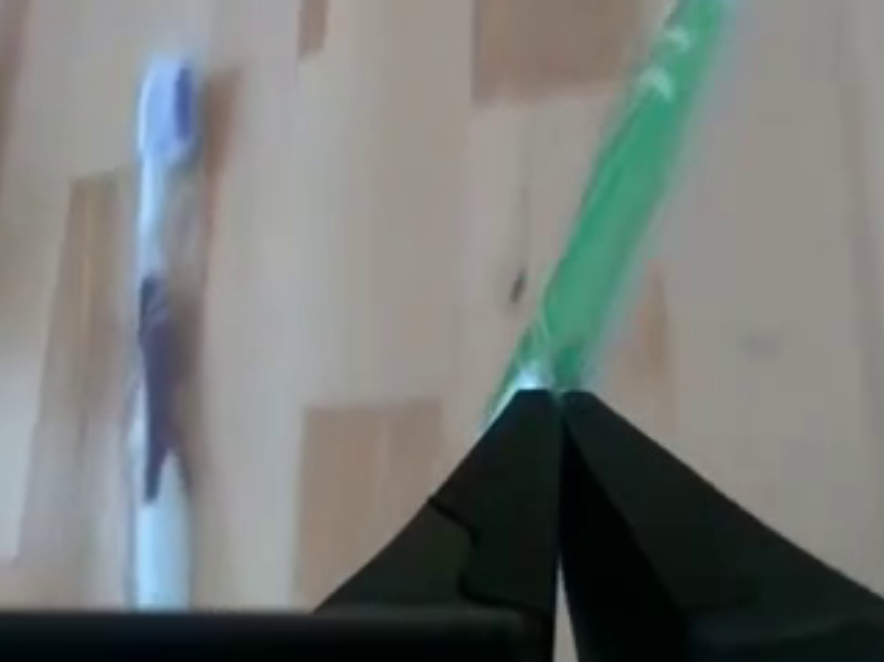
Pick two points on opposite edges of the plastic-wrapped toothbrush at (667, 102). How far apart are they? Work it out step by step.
Real size ≈ 1.7 cm
Endpoints: (628, 86), (695, 114)
Size in the image = √((695 − 628)² + (114 − 86)²) = 73 px
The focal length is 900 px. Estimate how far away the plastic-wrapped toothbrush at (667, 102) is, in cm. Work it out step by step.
Distance = focal length × real size / size in the image = 900 × 1.7 / 73 = 21.0 cm
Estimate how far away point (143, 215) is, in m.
0.250
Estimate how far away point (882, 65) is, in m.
0.193
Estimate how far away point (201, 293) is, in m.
0.243
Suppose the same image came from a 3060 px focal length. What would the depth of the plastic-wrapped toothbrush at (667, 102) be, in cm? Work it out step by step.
Distance = focal length × real size / size in the image = 3060 × 1.7 / 73 = 71.3 cm
